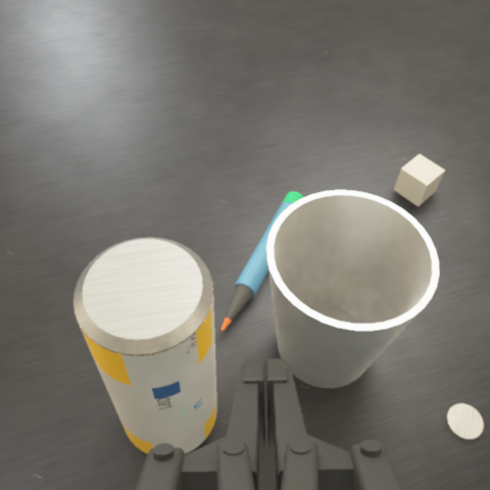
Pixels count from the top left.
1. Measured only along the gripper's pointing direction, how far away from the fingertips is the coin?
0.134 m
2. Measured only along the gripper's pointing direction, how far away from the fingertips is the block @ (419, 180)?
0.249 m
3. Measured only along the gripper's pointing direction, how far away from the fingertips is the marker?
0.194 m
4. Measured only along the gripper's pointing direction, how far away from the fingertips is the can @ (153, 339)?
0.027 m
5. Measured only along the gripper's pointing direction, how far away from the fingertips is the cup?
0.172 m
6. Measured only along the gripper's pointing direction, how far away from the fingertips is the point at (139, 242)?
0.059 m
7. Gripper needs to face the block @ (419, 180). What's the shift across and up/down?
right 0.115 m / up 0.045 m
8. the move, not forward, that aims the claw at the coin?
right 0.117 m / down 0.085 m
